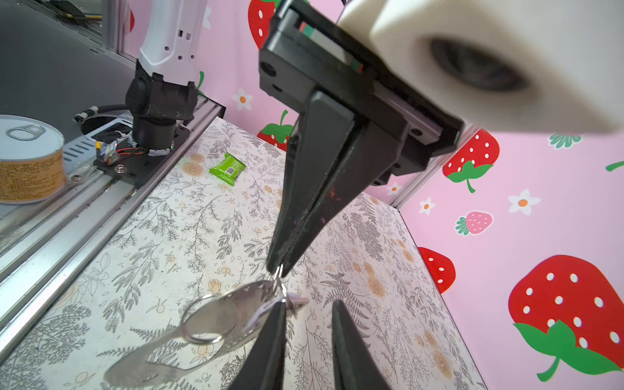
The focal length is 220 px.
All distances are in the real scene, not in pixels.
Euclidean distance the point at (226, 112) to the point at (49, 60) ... 36.9 centimetres
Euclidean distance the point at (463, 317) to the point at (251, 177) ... 62.6 centimetres
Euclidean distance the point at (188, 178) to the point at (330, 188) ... 40.1 centimetres
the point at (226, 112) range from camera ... 69.9 centimetres
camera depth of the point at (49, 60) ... 43.9 centimetres
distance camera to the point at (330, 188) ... 9.7 centimetres
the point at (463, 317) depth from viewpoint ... 55.6 centimetres
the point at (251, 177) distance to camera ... 52.0 centimetres
